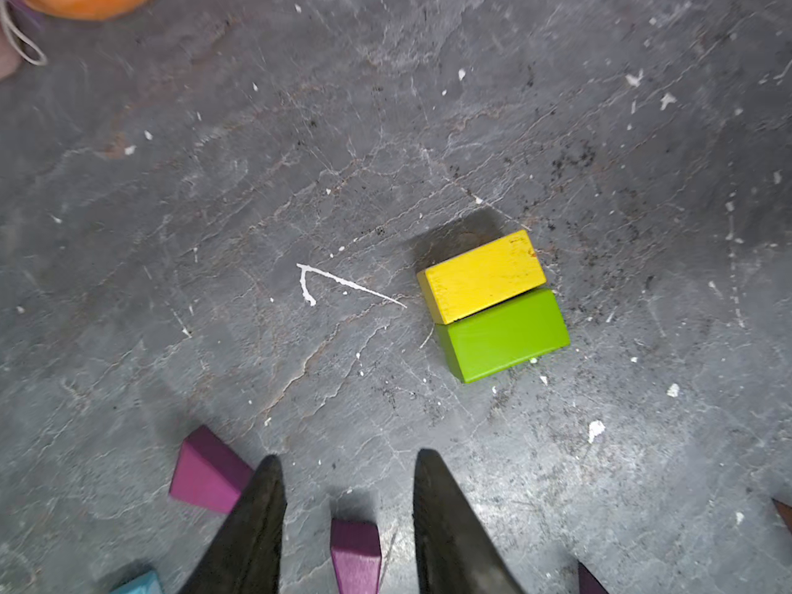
How far should the hand move laterally to line up with the purple wedge?
0.3 cm right
How far in front of the tool tip does the purple wedge sit along the approach axis, ignoring sideways offset?
5.1 cm
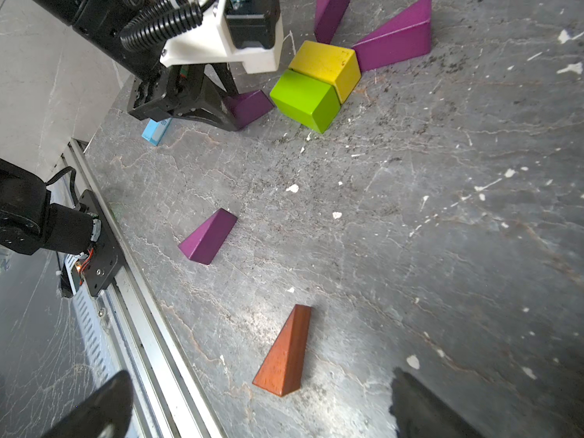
How far should the hand move laterally to line up with the green brick @ column 305, row 98?
3.2 cm right
How far in front of the tool tip does the butted purple wedge @ column 395, row 39 sit along the approach axis, ignoring sideways offset?
19.5 cm
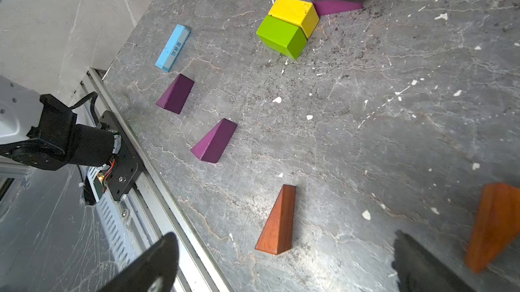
How far should the hand move laterally to line up with the orange wedge @ column 502, row 223?
13.8 cm right
How far in front of the tool tip does the green brick @ column 281, row 36 sit along the approach axis, ignoring sideways offset?
22.5 cm
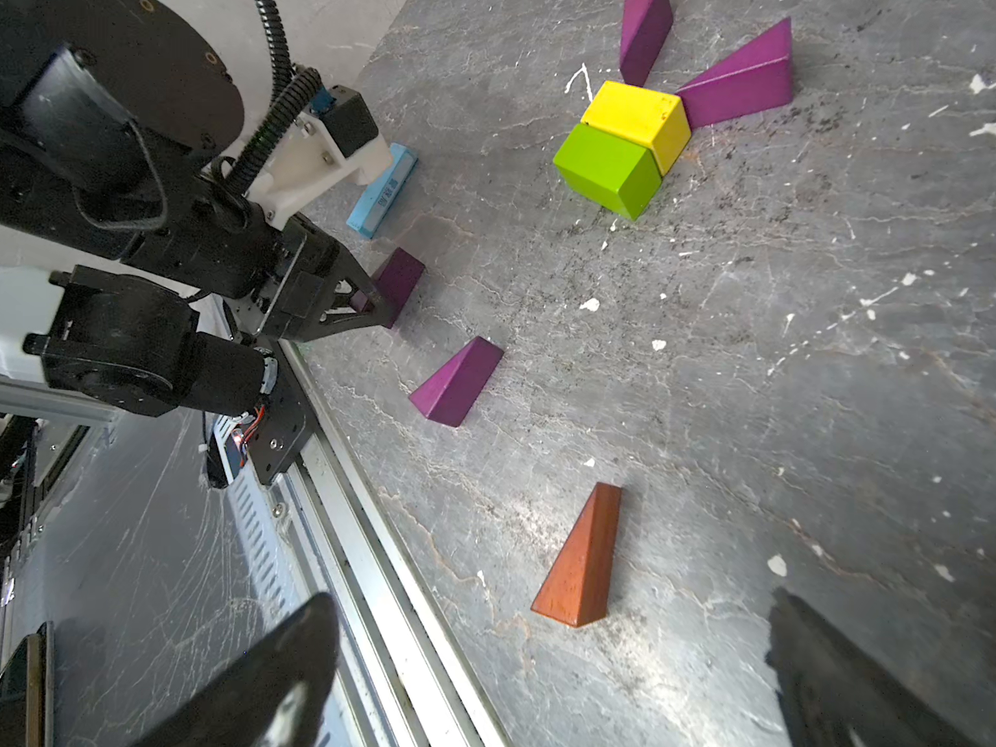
How far should the hand move laterally to line up with the brown wedge?
0.9 cm right
How far in front of the tool tip does the brown wedge sit along the approach axis, ignoring sideways offset?
7.6 cm
